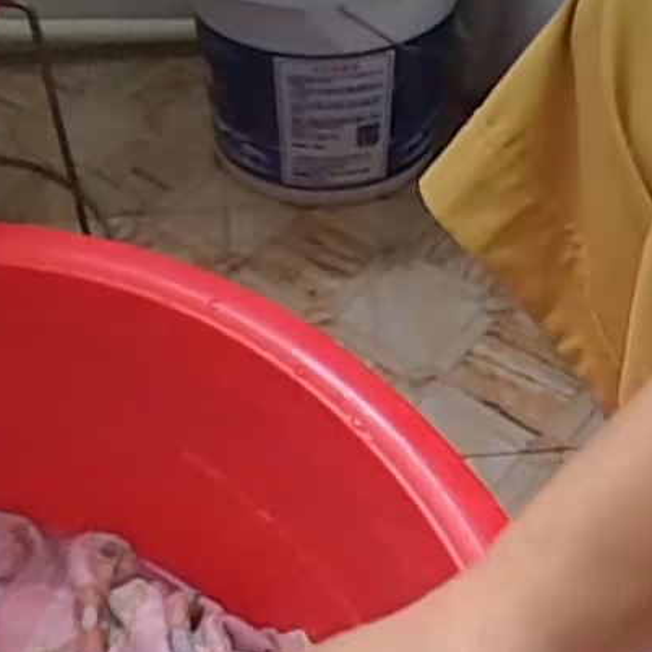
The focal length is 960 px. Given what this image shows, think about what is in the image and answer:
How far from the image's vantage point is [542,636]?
25.0cm

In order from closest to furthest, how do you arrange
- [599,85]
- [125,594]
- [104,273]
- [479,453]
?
[599,85], [104,273], [125,594], [479,453]

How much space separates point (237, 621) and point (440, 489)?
194 mm

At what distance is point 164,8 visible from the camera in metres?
1.003

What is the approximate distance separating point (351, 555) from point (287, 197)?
45.7cm

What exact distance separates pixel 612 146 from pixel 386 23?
1.371 feet

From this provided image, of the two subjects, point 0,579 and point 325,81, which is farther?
point 325,81

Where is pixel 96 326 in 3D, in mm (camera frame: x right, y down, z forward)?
(-133, 1, 553)

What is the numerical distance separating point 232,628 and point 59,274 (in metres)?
0.229

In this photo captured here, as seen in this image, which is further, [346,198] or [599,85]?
[346,198]

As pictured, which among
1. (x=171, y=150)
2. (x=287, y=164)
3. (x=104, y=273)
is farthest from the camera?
(x=171, y=150)

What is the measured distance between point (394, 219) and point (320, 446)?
0.403 meters

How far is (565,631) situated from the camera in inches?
9.91

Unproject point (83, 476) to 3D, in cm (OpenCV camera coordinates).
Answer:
(-15.6, 9.6, 62.0)

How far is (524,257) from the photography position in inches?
17.34

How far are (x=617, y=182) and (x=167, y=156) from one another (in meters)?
0.636

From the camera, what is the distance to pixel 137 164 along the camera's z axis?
37.10 inches

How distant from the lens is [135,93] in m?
1.015

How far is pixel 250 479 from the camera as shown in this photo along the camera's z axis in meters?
0.551

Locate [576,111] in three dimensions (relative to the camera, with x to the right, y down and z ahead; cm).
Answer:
(10.6, -9.1, 40.9)

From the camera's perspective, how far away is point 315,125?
82.5 cm

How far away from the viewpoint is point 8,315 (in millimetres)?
559

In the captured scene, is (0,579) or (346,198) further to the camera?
(346,198)
